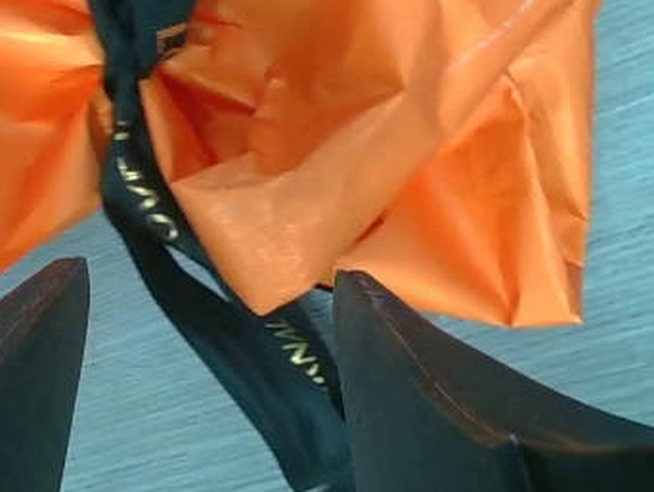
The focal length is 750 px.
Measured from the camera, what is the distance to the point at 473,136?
0.212 meters

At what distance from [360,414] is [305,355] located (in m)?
0.113

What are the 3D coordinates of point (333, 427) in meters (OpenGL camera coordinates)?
(0.001, -0.055, -0.234)

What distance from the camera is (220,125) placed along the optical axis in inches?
8.10

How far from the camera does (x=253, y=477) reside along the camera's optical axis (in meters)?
0.278

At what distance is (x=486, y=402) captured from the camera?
0.085m

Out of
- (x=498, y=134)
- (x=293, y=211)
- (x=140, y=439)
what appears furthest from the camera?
(x=140, y=439)

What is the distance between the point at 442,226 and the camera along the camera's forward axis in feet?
0.704

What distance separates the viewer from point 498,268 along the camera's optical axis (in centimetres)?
21.7

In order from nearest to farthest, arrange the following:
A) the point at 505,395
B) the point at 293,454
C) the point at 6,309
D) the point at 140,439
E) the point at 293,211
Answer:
the point at 505,395 → the point at 6,309 → the point at 293,211 → the point at 293,454 → the point at 140,439

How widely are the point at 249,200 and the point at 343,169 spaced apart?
2.4 cm

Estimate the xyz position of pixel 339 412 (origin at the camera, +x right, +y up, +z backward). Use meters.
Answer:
(0.003, -0.050, -0.233)

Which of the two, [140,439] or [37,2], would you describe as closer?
[37,2]

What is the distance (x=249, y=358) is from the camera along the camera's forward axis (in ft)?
0.715

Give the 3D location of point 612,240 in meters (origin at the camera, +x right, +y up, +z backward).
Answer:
(0.087, 0.002, -0.244)

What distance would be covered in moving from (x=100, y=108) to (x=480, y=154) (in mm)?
107

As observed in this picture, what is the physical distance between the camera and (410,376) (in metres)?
0.094

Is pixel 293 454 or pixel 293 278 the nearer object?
pixel 293 278

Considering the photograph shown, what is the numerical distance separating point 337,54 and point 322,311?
9.9 centimetres

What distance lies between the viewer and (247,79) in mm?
203

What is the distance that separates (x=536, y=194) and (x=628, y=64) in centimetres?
5.5

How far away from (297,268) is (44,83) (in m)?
0.090

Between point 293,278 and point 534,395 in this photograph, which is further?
point 293,278
